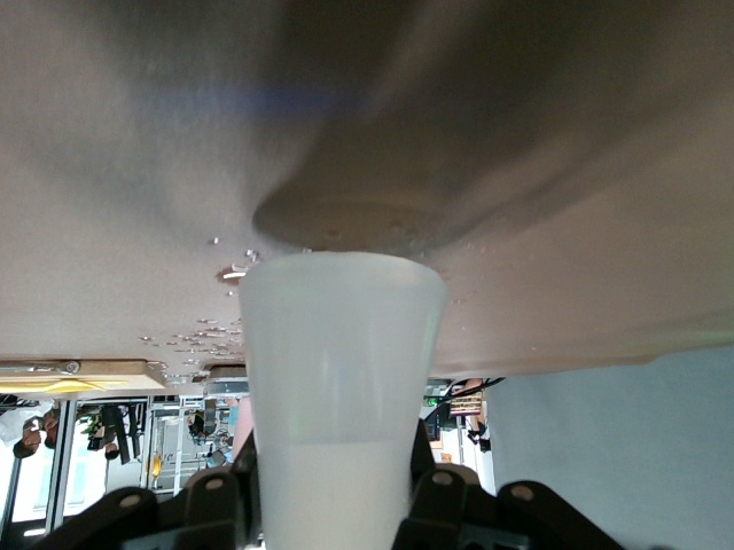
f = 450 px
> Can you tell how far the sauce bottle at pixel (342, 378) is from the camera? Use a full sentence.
The distance from the camera to the sauce bottle at pixel (342, 378) is 12.4 cm.
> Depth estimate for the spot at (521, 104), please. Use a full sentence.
The image puts the spot at (521, 104) at a depth of 8.6 cm.
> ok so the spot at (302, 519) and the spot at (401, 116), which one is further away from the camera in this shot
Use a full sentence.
Between the spot at (302, 519) and the spot at (401, 116), the more distant from the lens is the spot at (302, 519).
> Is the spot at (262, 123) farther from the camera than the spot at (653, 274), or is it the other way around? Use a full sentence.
From the camera's viewpoint, the farther of the spot at (262, 123) and the spot at (653, 274) is the spot at (653, 274).
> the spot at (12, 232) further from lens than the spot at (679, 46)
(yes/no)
Yes
